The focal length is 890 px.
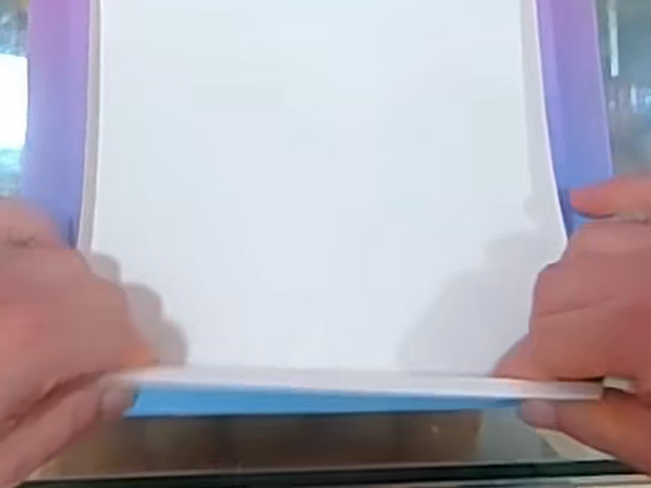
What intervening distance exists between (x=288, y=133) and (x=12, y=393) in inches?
7.03

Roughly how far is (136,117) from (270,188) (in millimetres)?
71

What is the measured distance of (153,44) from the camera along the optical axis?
0.403m

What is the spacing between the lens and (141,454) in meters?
0.655

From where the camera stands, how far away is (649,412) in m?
0.316

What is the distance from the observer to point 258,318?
42.8 cm

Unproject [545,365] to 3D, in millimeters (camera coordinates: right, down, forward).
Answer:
(81, 44, 335)

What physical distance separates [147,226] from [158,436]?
0.927ft

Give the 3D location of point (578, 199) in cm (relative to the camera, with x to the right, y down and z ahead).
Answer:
(10.5, -1.9, 37.2)

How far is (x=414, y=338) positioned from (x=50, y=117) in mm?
185

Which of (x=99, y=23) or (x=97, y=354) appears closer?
(x=97, y=354)

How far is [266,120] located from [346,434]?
316mm

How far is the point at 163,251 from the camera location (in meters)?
0.415

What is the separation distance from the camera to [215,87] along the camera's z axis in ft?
1.364

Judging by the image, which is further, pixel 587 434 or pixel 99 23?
pixel 99 23

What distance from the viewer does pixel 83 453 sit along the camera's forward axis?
63.0 cm

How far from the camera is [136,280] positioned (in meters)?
0.408

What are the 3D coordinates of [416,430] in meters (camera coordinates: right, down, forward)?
(0.066, 0.134, 0.665)

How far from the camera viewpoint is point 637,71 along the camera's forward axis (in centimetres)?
75.8

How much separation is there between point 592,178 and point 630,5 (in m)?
0.441
